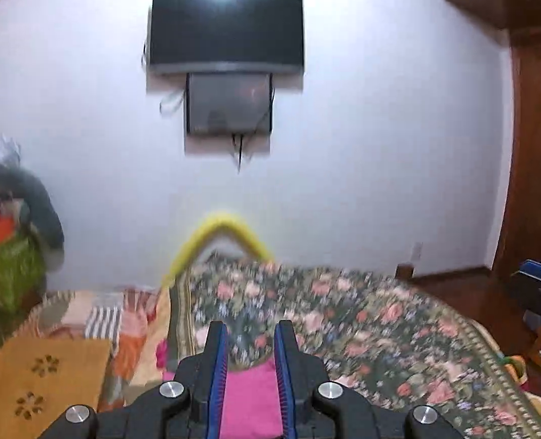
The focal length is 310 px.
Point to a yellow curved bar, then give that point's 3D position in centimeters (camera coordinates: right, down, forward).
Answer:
[220,226], at (-25.1, 3.1, 154.5)

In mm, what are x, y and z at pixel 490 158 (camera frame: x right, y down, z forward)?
(1665, -505, 1907)

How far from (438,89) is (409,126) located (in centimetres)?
37.5

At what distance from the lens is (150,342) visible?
691 mm

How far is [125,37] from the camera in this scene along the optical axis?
1.215m

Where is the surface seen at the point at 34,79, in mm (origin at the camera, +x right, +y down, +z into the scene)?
(-1174, -763, 1131)

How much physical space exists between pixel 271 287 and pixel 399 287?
350 millimetres

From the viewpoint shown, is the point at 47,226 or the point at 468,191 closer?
the point at 47,226

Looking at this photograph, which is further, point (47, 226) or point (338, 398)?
point (47, 226)

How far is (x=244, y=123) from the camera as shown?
1392 mm

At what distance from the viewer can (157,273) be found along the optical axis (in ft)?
5.083

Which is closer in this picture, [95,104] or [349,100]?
[95,104]

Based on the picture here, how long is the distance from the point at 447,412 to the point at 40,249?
5.838 feet

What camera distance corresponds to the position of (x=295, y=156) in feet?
5.138

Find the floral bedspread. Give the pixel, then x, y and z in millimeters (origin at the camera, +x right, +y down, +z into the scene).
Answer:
(403, 357), at (267, 263, 528)

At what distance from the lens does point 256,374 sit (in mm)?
522

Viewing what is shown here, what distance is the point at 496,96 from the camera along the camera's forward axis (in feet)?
5.872

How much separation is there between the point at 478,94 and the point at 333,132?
1272 millimetres

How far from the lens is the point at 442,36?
156.8cm

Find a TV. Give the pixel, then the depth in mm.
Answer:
(226, 36), 1267 mm

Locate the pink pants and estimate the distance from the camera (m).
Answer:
(249, 408), 0.447 m
